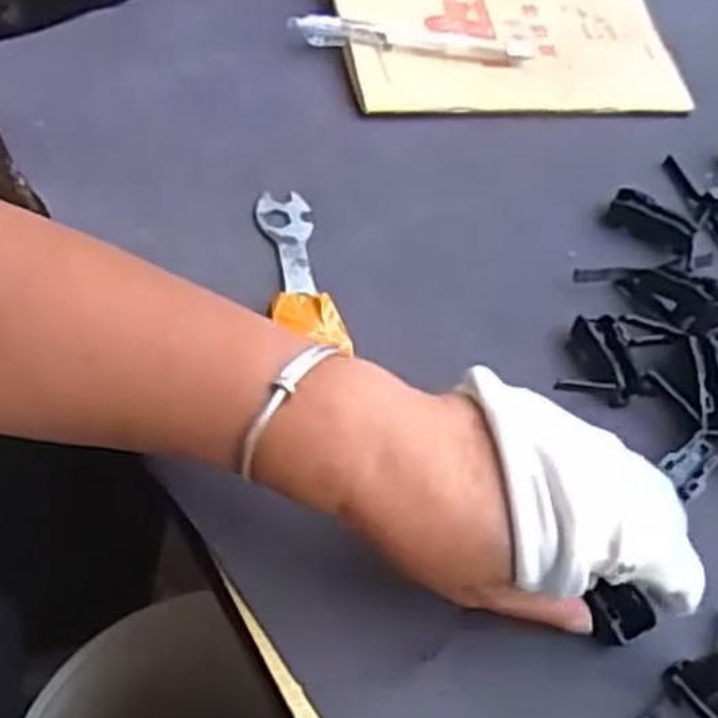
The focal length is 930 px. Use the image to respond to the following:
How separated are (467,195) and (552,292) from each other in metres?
0.073

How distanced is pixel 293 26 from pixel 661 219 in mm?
239

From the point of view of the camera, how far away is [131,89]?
0.529 meters

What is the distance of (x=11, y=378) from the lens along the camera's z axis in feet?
1.098

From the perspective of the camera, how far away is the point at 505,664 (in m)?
0.375

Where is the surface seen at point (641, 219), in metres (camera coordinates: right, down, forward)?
(0.152, -0.074, 0.541)

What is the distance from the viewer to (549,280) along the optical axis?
50.8cm

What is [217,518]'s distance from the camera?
1.268ft

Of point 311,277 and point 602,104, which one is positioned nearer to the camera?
point 311,277

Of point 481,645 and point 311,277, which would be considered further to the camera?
point 311,277

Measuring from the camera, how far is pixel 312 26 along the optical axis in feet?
1.896

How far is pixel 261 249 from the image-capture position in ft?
1.594

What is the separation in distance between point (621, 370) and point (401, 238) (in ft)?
0.429

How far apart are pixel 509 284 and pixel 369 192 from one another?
0.090m

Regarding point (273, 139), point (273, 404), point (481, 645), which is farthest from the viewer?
point (273, 139)

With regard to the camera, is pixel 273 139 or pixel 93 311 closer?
pixel 93 311

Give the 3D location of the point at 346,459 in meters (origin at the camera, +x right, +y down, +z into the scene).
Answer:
(-0.005, 0.035, 0.322)

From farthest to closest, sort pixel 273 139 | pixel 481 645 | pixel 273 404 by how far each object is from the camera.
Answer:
1. pixel 273 139
2. pixel 481 645
3. pixel 273 404

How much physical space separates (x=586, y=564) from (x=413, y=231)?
0.770 feet

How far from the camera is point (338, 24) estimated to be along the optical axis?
0.580 meters

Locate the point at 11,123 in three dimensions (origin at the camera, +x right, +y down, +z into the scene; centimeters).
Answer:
(-18.5, -12.4, 49.6)

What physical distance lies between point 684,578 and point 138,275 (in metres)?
0.230

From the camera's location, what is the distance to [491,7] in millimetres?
639
